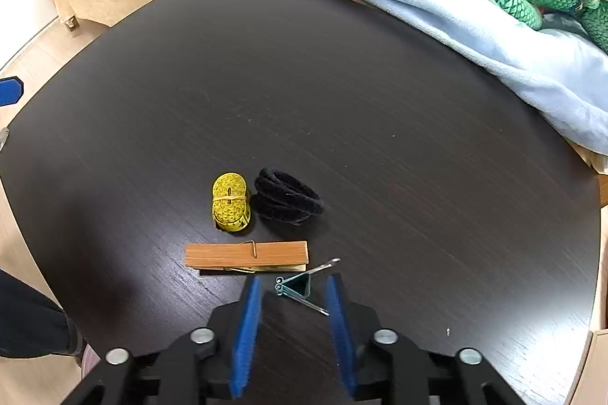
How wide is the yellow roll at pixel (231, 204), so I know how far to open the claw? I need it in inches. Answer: 0.8 in
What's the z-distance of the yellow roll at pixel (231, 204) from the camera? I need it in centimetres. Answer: 14.5 cm
